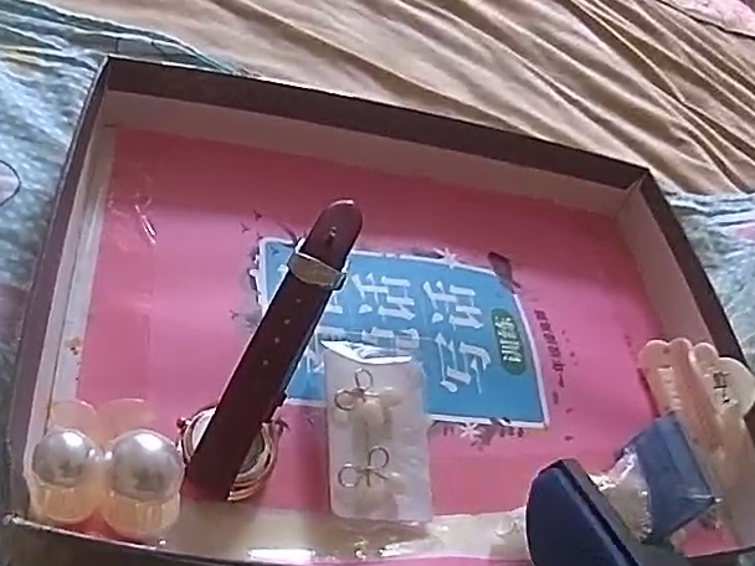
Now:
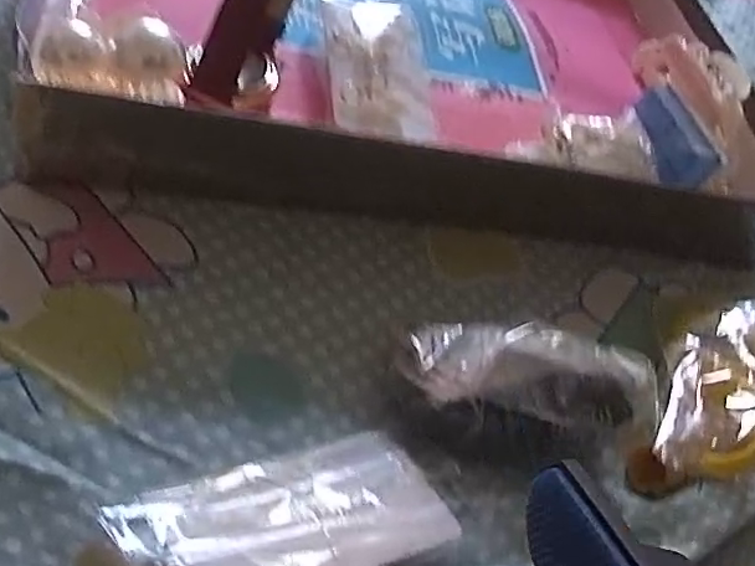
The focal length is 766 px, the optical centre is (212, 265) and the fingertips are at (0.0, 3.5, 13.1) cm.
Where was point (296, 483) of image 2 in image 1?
out of view
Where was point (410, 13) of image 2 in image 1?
[416, 344]
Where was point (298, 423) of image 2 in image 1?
out of view
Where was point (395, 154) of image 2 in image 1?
out of view
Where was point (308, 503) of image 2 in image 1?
out of view
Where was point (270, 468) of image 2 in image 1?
out of view
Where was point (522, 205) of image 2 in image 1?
out of view
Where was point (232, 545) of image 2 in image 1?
out of view
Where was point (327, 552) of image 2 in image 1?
out of view
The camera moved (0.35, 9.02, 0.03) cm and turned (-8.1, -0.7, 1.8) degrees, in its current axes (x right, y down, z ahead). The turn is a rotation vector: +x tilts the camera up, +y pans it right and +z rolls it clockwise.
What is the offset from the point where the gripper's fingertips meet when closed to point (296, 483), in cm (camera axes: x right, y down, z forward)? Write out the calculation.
Same point in image 1: out of view, so can't triangulate
Depth: about 17.2 cm
Right of the camera: about 1.9 cm
Down from the camera: about 5.1 cm
Offset = (right, down, depth) - fingertips = (1.9, 5.1, 17.2) - (0.0, 3.5, 13.1) = (1.9, 1.6, 4.1) cm
Between the fingers? no
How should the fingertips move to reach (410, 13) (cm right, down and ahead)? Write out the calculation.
Same point in image 1: (416, 344)
Lens distortion: too large to triangulate
Depth: about 30.2 cm
Right of the camera: about 8.3 cm
Down from the camera: about -10.6 cm
Offset = (right, down, depth) - fingertips = (8.3, -10.6, 30.2) - (0.0, 3.5, 13.1) = (8.3, -14.1, 17.1) cm
Between the fingers? no
